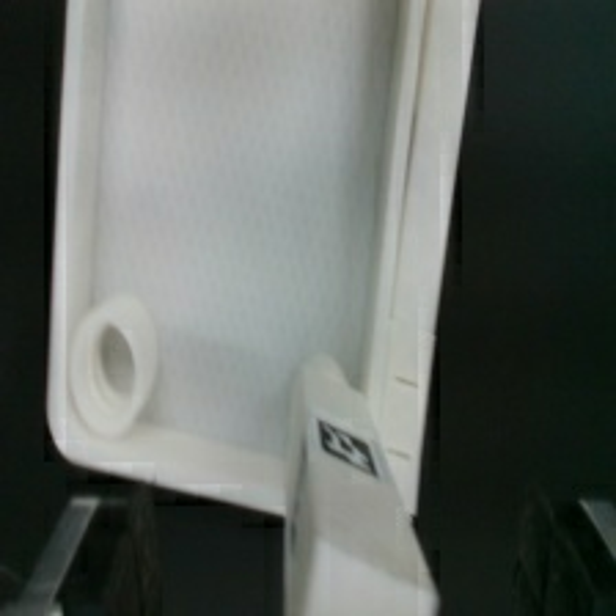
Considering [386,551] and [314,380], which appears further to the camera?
[314,380]

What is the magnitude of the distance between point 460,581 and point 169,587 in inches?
6.41

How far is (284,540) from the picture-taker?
24.0cm

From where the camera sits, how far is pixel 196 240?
8.81 inches

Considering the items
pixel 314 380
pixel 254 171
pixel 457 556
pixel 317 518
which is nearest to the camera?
pixel 317 518

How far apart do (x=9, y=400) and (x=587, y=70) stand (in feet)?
1.038

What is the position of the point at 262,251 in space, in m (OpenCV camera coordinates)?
(-0.026, -0.015, 0.226)

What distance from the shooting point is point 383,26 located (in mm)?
220

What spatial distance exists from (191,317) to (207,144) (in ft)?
0.167

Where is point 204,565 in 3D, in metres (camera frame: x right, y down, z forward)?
(-0.059, 0.081, 0.238)

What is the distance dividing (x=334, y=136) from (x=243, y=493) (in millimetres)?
110

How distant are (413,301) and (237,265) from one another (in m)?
0.090

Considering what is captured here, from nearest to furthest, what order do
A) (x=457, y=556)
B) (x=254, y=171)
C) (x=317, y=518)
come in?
1. (x=317, y=518)
2. (x=254, y=171)
3. (x=457, y=556)

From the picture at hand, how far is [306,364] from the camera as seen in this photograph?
0.223 m

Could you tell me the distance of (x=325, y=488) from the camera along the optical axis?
0.127 metres

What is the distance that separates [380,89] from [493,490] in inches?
5.48

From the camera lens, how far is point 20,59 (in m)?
0.213

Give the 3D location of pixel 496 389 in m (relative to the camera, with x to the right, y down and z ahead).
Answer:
(0.101, 0.027, 0.239)

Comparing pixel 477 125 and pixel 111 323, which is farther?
pixel 477 125

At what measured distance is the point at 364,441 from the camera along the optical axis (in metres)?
0.166

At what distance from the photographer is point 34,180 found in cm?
21.8

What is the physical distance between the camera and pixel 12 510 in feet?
0.759
